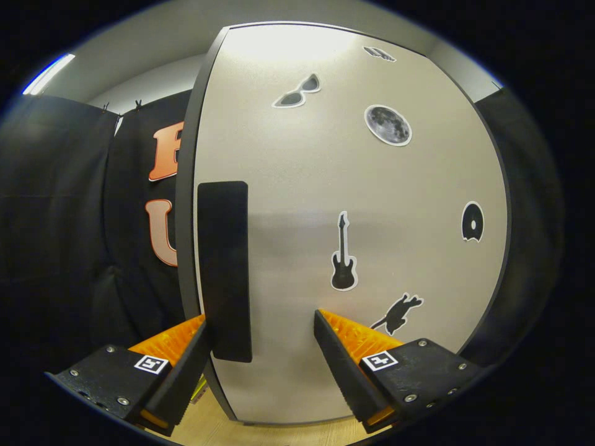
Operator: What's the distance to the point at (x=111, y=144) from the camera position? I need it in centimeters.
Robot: 58.4 cm
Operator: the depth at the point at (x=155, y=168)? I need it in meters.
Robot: 0.619 m
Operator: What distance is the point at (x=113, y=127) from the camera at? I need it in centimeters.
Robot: 58.5 cm
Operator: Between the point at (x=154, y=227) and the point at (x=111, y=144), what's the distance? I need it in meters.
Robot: 0.584 m
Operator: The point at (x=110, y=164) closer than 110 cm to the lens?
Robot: yes
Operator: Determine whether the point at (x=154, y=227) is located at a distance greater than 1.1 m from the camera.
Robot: no
